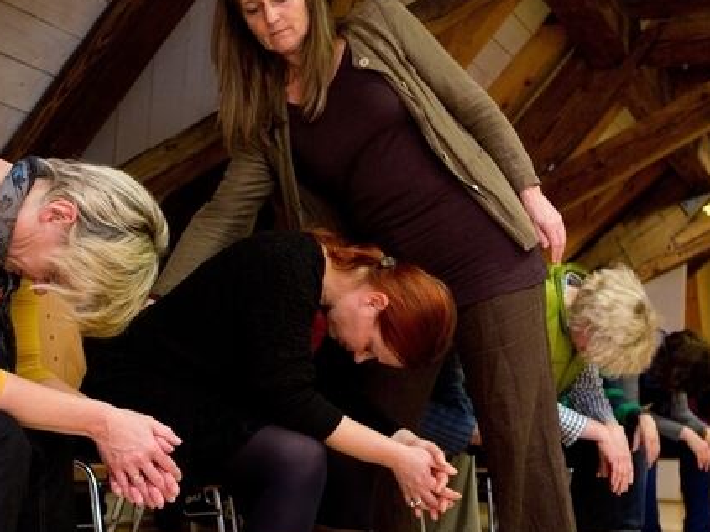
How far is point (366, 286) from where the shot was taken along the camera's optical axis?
2051mm

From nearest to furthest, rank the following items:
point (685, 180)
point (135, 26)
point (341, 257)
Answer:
1. point (341, 257)
2. point (135, 26)
3. point (685, 180)

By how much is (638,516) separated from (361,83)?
2433mm

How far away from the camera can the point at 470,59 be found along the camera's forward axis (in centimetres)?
515

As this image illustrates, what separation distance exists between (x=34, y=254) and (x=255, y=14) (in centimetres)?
70

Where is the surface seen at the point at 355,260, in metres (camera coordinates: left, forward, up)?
(0.00, 2.06, 0.01)

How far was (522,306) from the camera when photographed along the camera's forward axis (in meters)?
2.22

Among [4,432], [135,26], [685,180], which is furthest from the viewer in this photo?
[685,180]

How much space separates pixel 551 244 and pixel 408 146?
0.98ft

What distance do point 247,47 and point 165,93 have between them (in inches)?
82.4

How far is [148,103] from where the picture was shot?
4326mm

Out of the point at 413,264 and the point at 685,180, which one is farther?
the point at 685,180

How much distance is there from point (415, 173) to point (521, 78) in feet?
13.1

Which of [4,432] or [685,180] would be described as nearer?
[4,432]

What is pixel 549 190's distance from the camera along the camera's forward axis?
6428 mm

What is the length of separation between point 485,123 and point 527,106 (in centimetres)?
406

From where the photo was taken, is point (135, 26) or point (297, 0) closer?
point (297, 0)

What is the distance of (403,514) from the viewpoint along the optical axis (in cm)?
247

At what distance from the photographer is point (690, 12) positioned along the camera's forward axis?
20.0 feet

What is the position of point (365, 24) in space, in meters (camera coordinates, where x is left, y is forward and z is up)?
(-0.02, 2.25, 0.38)

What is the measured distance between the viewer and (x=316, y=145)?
2.25 metres

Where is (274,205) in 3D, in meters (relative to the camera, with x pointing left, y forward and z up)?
(0.14, 2.50, 0.11)

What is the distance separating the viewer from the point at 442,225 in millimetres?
2216
